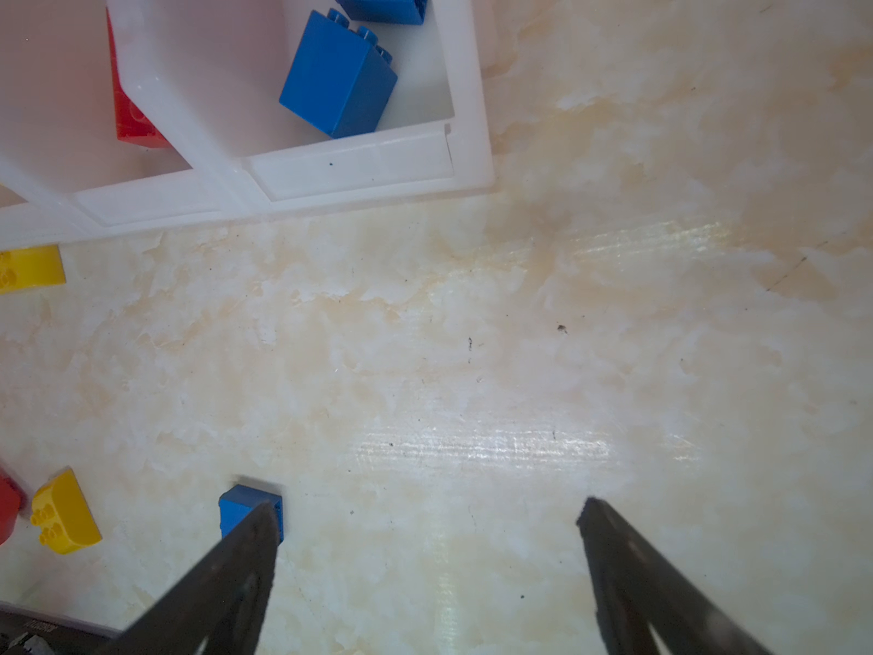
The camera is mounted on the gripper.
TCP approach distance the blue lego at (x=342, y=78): 12.0 centimeters
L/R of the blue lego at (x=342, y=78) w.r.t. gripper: Left
